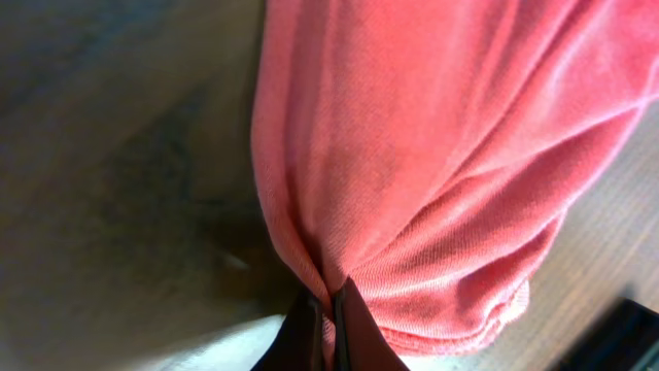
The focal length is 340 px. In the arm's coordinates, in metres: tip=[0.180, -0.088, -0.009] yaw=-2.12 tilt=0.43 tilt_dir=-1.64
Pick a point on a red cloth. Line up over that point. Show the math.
Red cloth: pixel (449, 108)
Where the gripper would land: (316, 292)
Gap right in the picture ≈ 0.044 m
Gap up in the picture ≈ 0.055 m
Picture right, in the arm's axes = (cos(yaw), sin(yaw)) = (cos(-2.12), sin(-2.12)) = (-0.522, -0.853)
Picture up, in the arm's axes = (-sin(yaw), cos(yaw)) = (0.853, -0.522)
Move = gap right · picture right + gap up · picture up = 0.044 · (-0.522, -0.853) + 0.055 · (0.853, -0.522) = (0.024, -0.066) m
Target = tip + move = (0.180, -0.088) + (0.024, -0.066) = (0.204, -0.154) m
Length of the move = √(0.024² + (-0.066)²) = 0.070 m
Lined up before the move (within 0.02 m)? 0.070 ≥ 0.02, so no
